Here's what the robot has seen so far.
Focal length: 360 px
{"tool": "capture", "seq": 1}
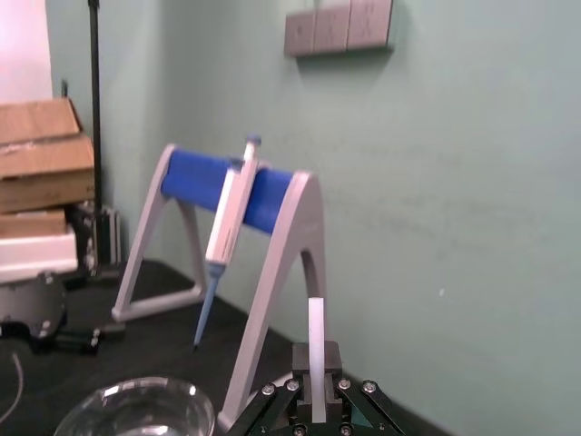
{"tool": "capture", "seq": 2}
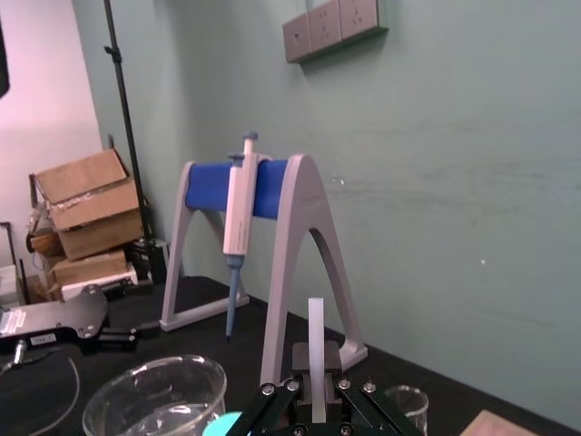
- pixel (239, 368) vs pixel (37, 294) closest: pixel (239, 368)
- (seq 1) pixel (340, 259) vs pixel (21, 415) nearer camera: pixel (21, 415)
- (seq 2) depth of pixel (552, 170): 521mm
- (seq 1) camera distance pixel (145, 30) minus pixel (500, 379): 663mm
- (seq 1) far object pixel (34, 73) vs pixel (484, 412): pixel (34, 73)
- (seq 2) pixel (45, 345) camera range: 359mm
